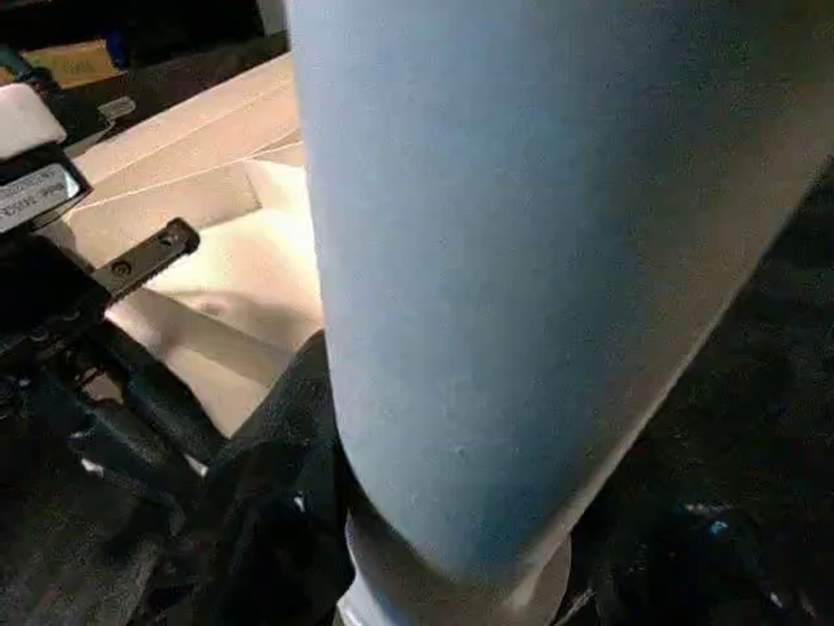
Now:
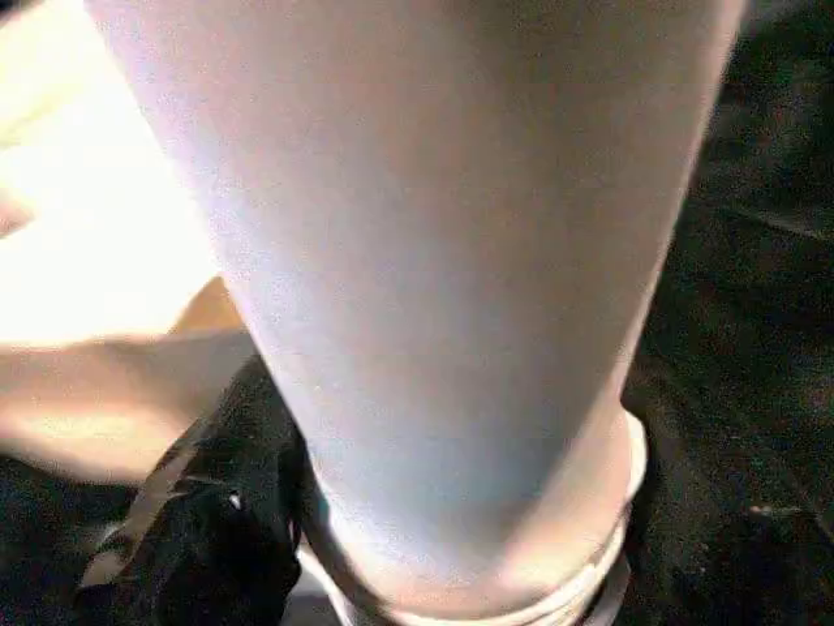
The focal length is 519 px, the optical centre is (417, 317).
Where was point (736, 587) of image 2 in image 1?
out of view
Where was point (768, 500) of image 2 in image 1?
on the gripper
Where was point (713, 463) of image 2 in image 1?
on the gripper
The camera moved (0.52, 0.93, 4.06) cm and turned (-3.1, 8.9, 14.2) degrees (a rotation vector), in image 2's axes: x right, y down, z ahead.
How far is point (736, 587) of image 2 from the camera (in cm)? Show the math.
Same point in image 1: out of view, so can't triangulate
Estimated depth ≈ 5.9 cm
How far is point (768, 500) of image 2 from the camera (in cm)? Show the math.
Same point in image 1: it moves with the camera, so can't triangulate
Estimated depth ≈ 6.0 cm
